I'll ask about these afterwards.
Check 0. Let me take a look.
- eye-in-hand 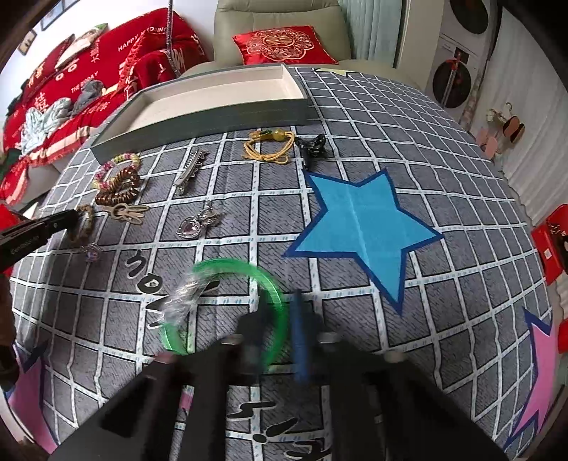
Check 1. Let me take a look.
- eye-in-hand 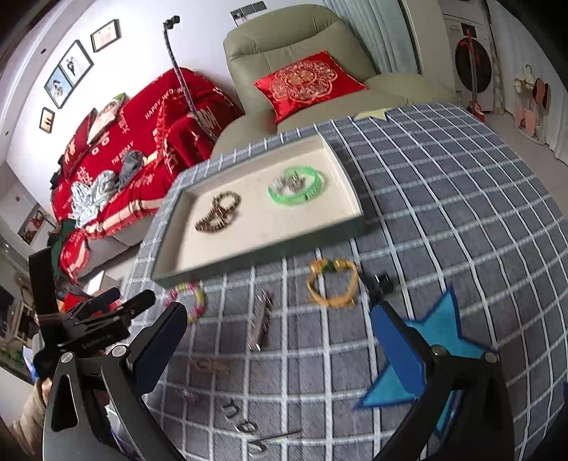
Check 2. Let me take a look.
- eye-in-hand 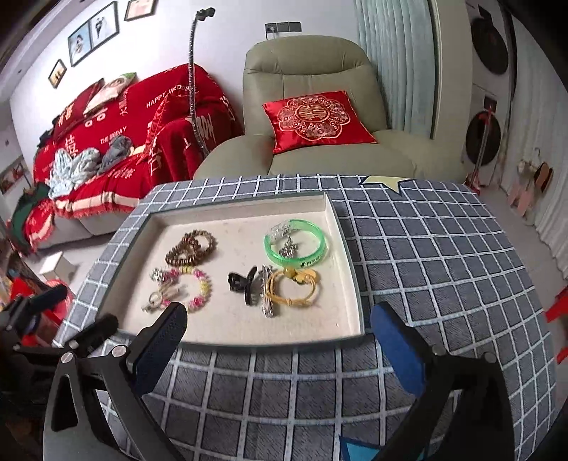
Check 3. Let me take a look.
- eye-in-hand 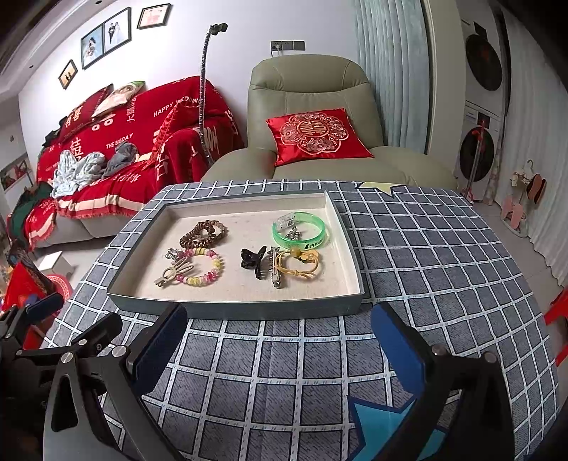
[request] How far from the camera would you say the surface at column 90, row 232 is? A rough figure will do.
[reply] The depth of the surface at column 90, row 232 is 107cm.
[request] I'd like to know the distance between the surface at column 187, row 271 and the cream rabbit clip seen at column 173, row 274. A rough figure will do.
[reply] The real-world distance between the surface at column 187, row 271 and the cream rabbit clip seen at column 173, row 274 is approximately 2cm.
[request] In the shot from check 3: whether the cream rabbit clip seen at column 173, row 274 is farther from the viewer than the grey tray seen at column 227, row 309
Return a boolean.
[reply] True
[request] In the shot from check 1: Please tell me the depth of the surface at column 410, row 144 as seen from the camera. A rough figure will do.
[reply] Relative to the camera, the surface at column 410, row 144 sits at a depth of 28cm.
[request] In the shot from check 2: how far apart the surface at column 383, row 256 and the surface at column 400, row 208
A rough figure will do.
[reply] A straight line from the surface at column 383, row 256 to the surface at column 400, row 208 would be 12cm long.
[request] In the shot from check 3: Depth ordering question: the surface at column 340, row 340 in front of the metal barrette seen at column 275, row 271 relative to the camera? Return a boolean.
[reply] True
